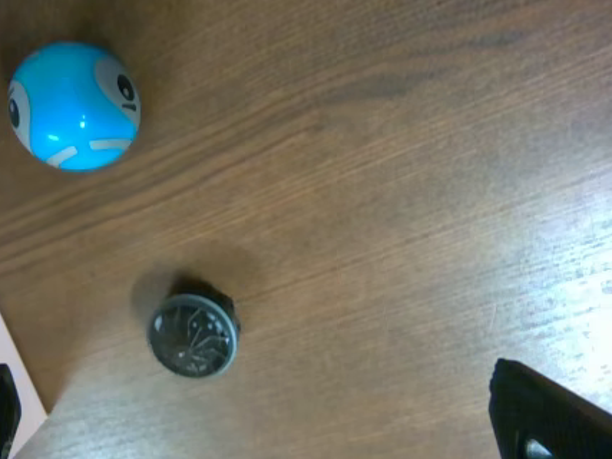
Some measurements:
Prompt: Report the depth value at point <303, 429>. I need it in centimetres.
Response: 29.5 cm.

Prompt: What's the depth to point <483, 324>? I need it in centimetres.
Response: 27.0 cm.

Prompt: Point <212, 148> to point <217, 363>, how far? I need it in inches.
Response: 4.7 in.

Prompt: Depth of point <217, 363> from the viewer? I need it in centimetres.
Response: 25.8 cm.

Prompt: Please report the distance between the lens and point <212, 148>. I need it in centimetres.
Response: 24.8 cm.

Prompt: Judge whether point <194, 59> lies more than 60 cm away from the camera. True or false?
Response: False.

